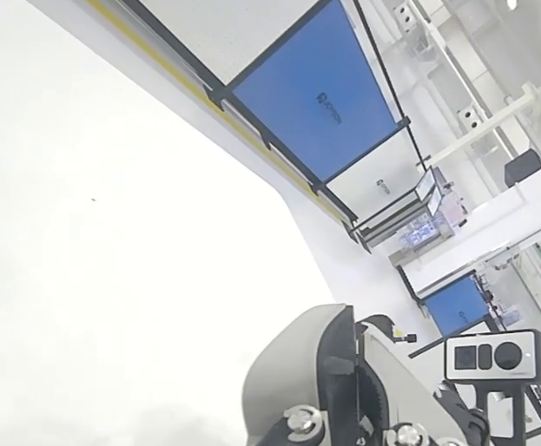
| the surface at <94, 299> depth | 282 mm |
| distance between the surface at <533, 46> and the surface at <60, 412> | 5804 mm |
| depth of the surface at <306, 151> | 3076 mm |
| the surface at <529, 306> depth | 4615 mm |
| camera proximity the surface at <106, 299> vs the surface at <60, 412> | the surface at <60, 412> |
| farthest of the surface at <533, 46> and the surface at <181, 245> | the surface at <533, 46> |
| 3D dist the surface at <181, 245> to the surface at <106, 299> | 123 mm |
